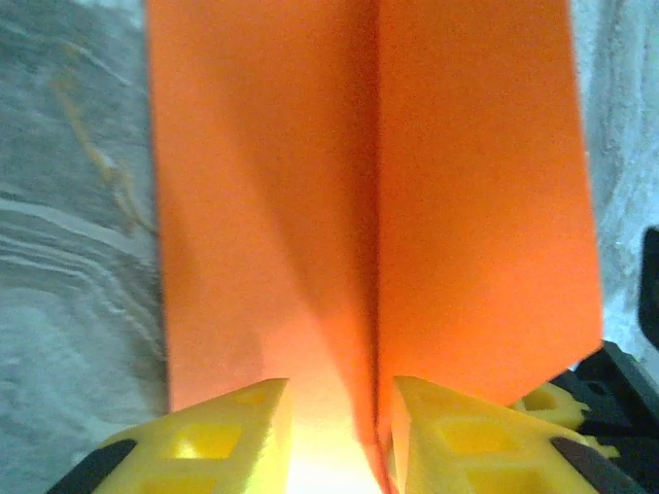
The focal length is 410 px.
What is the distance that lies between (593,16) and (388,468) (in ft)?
0.629

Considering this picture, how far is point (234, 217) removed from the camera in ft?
0.272

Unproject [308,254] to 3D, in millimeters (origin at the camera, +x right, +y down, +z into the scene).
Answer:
(-6, 2, 99)

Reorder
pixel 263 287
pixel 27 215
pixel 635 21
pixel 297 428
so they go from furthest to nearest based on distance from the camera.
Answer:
1. pixel 635 21
2. pixel 297 428
3. pixel 263 287
4. pixel 27 215

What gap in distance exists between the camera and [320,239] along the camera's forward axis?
0.328 feet

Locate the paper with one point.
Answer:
(463, 206)

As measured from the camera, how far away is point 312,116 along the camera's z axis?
0.289 feet

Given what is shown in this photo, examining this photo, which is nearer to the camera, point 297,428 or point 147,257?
point 147,257

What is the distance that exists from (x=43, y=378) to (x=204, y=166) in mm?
46

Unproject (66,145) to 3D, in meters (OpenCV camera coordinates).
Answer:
(-0.041, -0.016, 0.061)

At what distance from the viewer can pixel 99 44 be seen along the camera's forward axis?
0.060 meters

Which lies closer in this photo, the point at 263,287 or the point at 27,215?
the point at 27,215

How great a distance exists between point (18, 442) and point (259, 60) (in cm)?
8.0

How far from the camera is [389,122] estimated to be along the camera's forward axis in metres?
0.102

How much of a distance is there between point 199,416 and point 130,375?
18 mm

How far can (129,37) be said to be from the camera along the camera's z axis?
2.45 inches

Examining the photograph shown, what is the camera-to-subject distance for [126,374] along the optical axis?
78 mm

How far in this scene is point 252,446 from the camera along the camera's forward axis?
0.203ft
